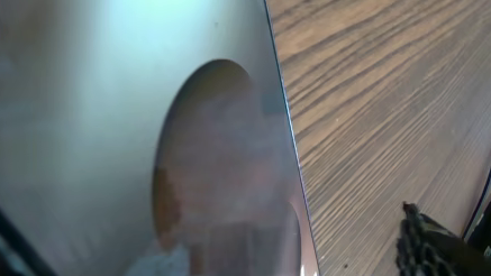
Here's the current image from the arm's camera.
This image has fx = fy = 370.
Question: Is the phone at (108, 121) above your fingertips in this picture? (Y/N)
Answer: Y

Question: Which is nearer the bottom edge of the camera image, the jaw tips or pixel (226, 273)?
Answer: pixel (226, 273)

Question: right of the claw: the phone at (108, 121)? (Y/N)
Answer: N

